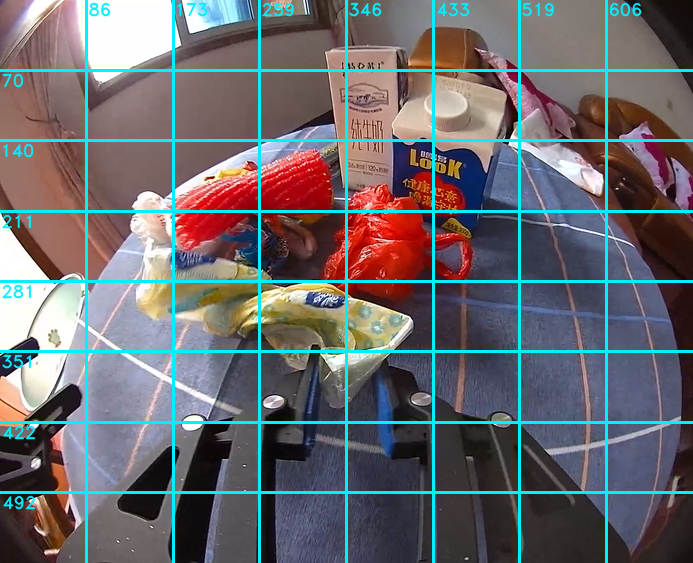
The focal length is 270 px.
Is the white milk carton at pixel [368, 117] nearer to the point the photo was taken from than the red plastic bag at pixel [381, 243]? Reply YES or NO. NO.
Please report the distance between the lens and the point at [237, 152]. 1.359 meters.
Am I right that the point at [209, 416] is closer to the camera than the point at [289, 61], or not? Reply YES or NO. YES.
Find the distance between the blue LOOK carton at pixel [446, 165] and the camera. 0.158 meters.
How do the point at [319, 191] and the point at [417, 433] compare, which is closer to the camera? The point at [417, 433].
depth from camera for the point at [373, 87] 0.154 meters.
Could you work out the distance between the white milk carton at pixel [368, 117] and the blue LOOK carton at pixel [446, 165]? 0.071 meters.
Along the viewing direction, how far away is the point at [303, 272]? 0.184 meters.
